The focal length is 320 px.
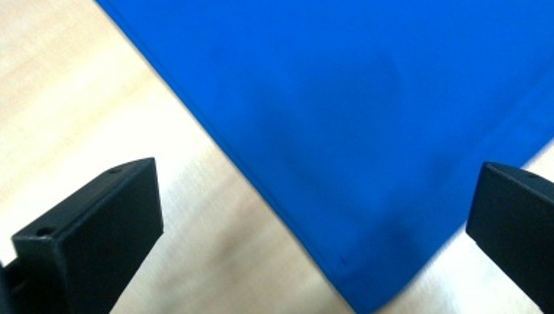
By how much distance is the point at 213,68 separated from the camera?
0.495 ft

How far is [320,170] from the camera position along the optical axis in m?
0.131

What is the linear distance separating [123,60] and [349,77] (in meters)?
0.110

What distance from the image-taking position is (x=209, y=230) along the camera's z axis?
4.92 inches

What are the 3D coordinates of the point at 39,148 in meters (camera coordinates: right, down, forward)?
(-0.106, -0.004, 0.142)

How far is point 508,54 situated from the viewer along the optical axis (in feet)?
0.474

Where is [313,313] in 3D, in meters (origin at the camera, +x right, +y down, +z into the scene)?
(0.013, 0.057, 0.113)

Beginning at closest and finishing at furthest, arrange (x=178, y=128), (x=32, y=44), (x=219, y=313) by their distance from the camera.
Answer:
(x=219, y=313)
(x=178, y=128)
(x=32, y=44)

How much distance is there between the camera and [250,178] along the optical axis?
0.431 feet

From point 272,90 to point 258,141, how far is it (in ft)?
0.084

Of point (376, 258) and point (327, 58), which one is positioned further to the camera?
point (327, 58)

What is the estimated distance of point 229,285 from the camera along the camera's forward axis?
0.385ft

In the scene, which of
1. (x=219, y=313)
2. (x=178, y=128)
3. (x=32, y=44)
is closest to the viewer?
(x=219, y=313)

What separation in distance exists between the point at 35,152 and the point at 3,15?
87mm

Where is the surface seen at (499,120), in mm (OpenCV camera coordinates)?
(98, -16, 135)

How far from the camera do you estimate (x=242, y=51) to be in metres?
0.153

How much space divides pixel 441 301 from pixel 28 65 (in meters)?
0.213

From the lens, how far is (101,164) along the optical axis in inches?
5.40

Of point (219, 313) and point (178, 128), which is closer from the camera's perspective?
point (219, 313)

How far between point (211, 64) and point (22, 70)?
3.71 inches

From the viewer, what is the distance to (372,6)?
0.518 ft

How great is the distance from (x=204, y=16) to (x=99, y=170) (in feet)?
0.297
